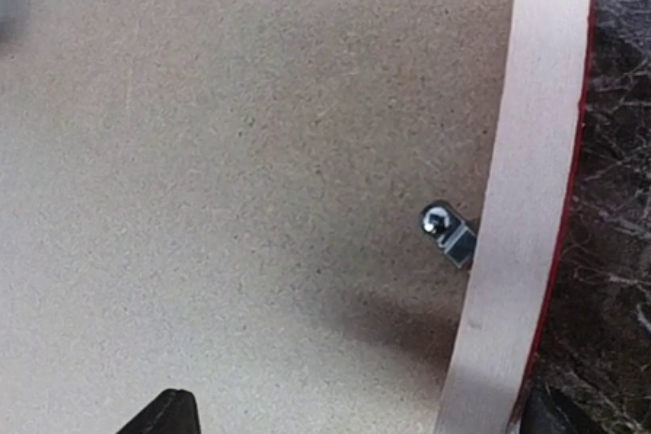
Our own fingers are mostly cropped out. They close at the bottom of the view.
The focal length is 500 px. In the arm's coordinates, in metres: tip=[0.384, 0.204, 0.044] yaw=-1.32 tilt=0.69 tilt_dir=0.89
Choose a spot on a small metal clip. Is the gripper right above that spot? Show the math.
Small metal clip: at (453, 233)
Going straight down, the gripper lands at: (395, 390)
Offset right in the picture ≈ 0.015 m
Offset up in the picture ≈ 0.038 m
Picture right, in the arm's axes = (cos(yaw), sin(yaw)) = (cos(-1.32), sin(-1.32)) = (0.248, -0.969)
Picture up, in the arm's axes = (-sin(yaw), cos(yaw)) = (0.969, 0.248)
Move = offset right · picture right + offset up · picture up = 0.015 · (0.248, -0.969) + 0.038 · (0.969, 0.248) = (0.041, -0.005) m
Goal = tip + move = (0.384, 0.204) + (0.041, -0.005) = (0.425, 0.199) m
Distance to move = √(0.041² + (-0.005)²) = 0.041 m
Lined up (within 0.02 m)? 0.041 ≥ 0.02, so no
